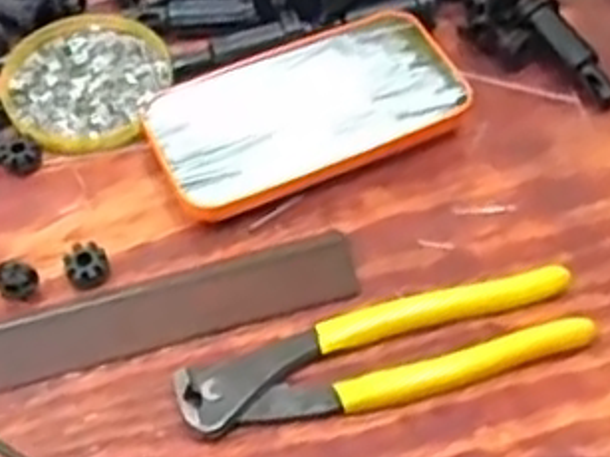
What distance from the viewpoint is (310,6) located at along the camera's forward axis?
55.9cm

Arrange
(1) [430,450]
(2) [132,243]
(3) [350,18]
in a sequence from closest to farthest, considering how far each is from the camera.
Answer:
(1) [430,450] < (2) [132,243] < (3) [350,18]

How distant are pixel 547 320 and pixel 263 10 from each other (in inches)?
8.27

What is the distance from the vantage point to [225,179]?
500mm

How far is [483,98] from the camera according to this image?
55.0cm

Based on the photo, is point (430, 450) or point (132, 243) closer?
point (430, 450)

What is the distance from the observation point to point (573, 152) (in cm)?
52.6

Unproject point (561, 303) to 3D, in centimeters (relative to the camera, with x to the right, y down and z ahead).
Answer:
(10.6, 3.1, 47.5)

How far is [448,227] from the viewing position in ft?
1.645

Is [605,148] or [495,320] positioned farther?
[605,148]

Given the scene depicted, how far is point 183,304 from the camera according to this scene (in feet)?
1.527

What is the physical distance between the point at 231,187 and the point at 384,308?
8.8 cm

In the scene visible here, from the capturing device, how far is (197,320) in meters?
0.466

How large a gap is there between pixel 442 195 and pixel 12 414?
0.212m

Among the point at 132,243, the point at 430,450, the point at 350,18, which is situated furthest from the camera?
the point at 350,18

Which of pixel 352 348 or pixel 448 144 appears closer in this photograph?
pixel 352 348

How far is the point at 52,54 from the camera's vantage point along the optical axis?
564 mm

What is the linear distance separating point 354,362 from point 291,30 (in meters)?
0.178

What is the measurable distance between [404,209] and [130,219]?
4.88 inches

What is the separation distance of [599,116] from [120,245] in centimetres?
23.3

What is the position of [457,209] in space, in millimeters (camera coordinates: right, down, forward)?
(68, -9, 507)

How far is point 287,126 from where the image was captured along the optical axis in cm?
53.0

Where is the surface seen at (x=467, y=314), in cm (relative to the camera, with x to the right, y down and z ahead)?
(6.7, 3.6, 47.2)
